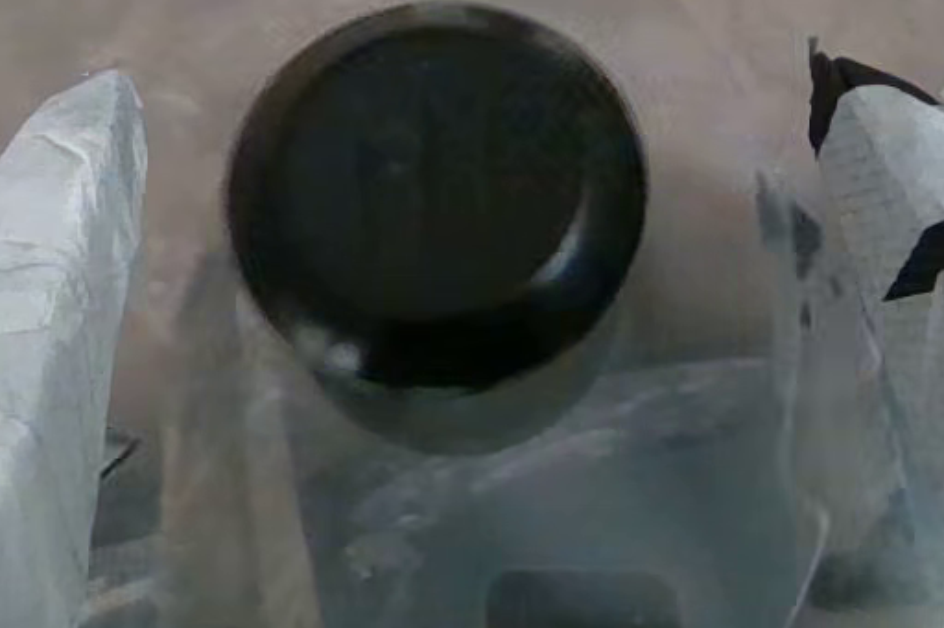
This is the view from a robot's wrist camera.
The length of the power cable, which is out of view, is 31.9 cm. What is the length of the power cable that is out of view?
The power cable is 31.9 cm long.

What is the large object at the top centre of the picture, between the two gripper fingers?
A shiny, black, round knob-like object

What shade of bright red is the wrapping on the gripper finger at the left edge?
The wrapping on the left finger isn't red; it is whitish grey.

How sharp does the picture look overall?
Soft and blurry

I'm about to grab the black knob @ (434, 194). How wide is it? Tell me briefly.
Something like 1.7 inches.

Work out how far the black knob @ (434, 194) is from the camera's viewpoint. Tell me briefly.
Roughly 4.7 inches from the viewpoint.

